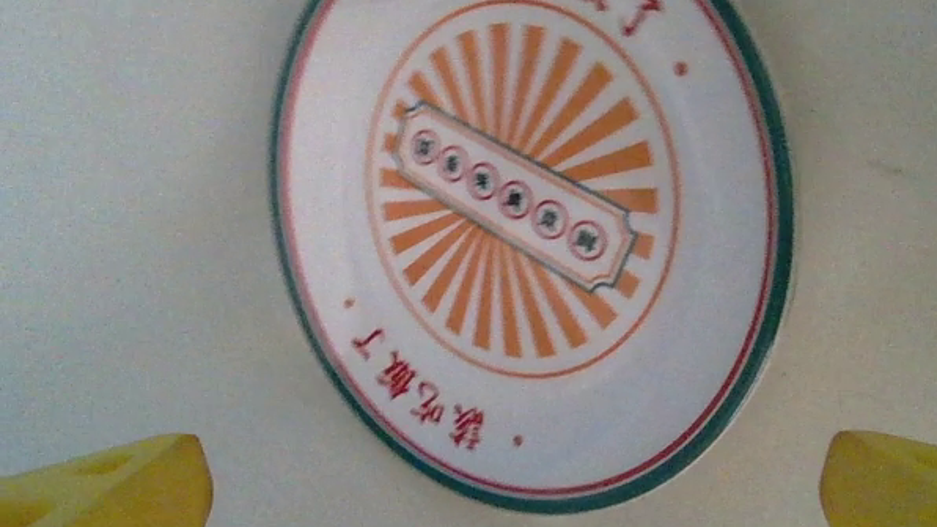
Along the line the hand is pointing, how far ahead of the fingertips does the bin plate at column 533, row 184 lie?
100 millimetres
